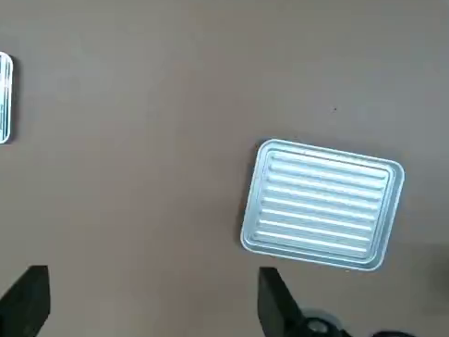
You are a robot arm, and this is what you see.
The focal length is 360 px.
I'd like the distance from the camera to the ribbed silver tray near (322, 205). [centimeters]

62 centimeters.

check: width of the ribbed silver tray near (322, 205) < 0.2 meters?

No.

